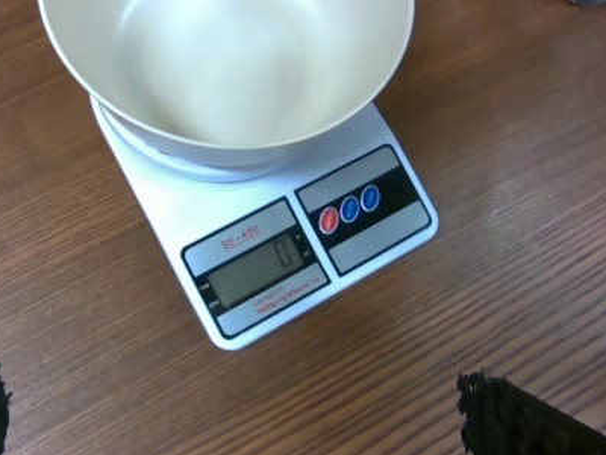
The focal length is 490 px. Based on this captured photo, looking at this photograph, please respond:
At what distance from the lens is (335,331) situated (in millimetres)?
290

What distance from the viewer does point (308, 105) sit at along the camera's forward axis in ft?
0.90

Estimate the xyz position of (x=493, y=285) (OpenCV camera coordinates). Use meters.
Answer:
(0.116, 0.036, 0.318)

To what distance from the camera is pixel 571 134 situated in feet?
1.17

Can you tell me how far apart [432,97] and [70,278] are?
258 millimetres

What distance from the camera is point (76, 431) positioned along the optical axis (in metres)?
0.25

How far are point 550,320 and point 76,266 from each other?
287 millimetres

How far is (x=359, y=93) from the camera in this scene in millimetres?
229

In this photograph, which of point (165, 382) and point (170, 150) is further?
point (165, 382)

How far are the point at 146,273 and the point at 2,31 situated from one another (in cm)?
18.3

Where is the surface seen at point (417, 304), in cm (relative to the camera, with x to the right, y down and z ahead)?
(6.7, 4.6, 30.5)

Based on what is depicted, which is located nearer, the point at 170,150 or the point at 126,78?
the point at 170,150

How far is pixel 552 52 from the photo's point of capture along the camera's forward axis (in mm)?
371

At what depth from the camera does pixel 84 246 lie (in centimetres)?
27.1

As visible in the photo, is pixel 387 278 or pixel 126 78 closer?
pixel 126 78

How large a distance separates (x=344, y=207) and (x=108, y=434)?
0.589 ft

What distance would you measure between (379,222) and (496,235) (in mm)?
86

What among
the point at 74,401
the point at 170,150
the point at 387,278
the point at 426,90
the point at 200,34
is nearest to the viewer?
the point at 170,150

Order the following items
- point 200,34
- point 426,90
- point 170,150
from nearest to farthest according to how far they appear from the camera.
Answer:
point 170,150 < point 200,34 < point 426,90

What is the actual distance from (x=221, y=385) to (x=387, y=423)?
9.6 centimetres

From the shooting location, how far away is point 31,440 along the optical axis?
0.24m

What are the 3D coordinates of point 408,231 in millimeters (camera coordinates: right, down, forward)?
(60, 2, 295)

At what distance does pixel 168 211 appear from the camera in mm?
263
